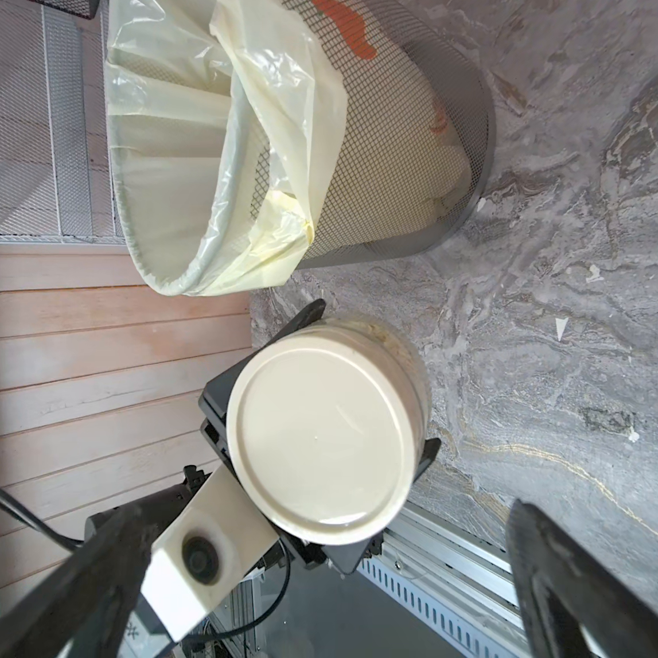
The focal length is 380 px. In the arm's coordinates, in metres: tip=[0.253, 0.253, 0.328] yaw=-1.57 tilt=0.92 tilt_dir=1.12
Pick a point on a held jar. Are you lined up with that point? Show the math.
Held jar: pixel (322, 446)
Going straight down, the gripper lands at: (649, 351)
Error right in the image ≈ -0.045 m
Error up in the image ≈ -0.005 m
Image right, in the arm's axes = (cos(yaw), sin(yaw)) = (cos(-1.57), sin(-1.57)) = (0.001, -1.000)
Image up, in the arm's axes = (-sin(yaw), cos(yaw)) = (1.000, 0.001)
Move = error right × image right + error up × image up = -0.045 × (0.001, -1.000) + (-0.005) × (1.000, 0.001) = (-0.005, 0.045) m
New position = tip + move = (0.253, 0.253) + (-0.005, 0.045) = (0.248, 0.298) m
Distance to move = √((-0.005)² + 0.045²) = 0.045 m
Lined up (within 0.02 m)? 0.045 ≥ 0.02, so no
